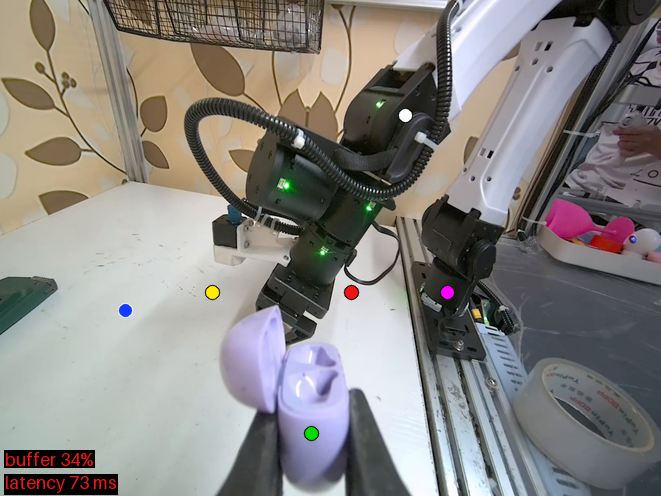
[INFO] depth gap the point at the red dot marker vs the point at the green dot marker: 376 mm.
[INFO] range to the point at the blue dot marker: 351 mm.
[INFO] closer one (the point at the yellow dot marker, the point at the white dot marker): The point at the white dot marker.
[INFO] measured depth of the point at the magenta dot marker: 394 mm.
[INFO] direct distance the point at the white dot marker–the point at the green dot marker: 213 mm.
